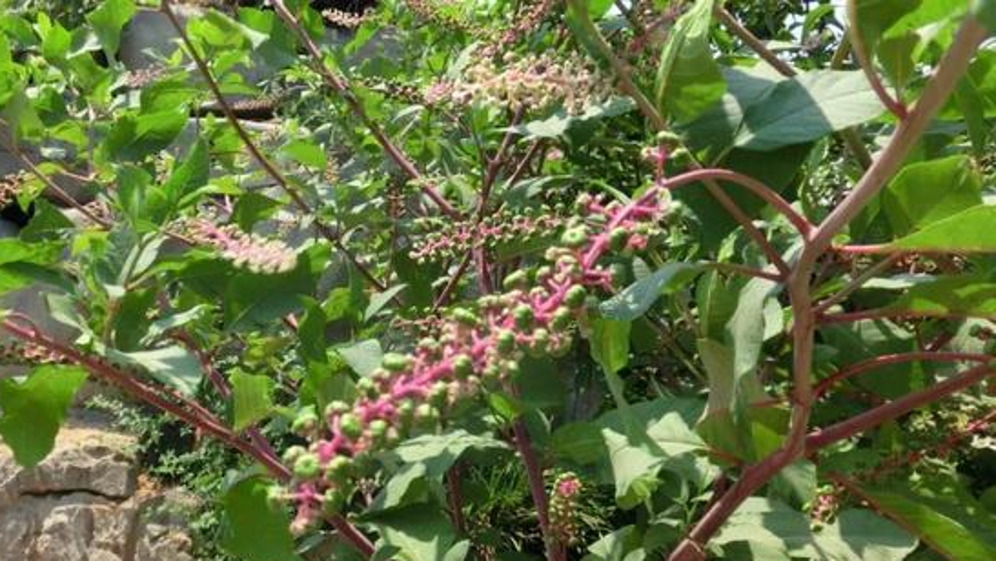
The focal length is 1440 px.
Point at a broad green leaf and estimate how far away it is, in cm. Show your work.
Location: (809, 543)
Endpoints: (718, 532), (914, 547)
Size in pixels = sqrt((914 - 718)^2 + (547 - 532)^2) = 197 px
Real size: about 11.5 cm
Distance from the camera = focal length * real size / size in pixels = 1440 * 11.5 / 197 = 84.1 cm
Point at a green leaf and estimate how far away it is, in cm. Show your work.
Location: (809, 110)
Endpoints: (738, 133), (871, 90)
Size in pixels = sqrt((871 - 738)^2 + (133 - 90)^2) = 140 px
Real size: about 7.1 cm
Distance from the camera = focal length * real size / size in pixels = 1440 * 7.1 / 140 = 73.0 cm
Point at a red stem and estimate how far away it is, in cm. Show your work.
Location: (894, 361)
Endpoints: (814, 387), (989, 356)
Size in pixels = sqrt((989 - 814)^2 + (387 - 356)^2) = 178 px
Real size: about 10.2 cm
Distance from the camera = focal length * real size / size in pixels = 1440 * 10.2 / 178 = 82.5 cm
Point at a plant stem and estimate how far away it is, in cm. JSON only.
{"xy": [235, 443], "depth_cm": 88.2}
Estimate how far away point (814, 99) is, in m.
0.725
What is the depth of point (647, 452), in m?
0.799
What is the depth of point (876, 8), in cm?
64.1
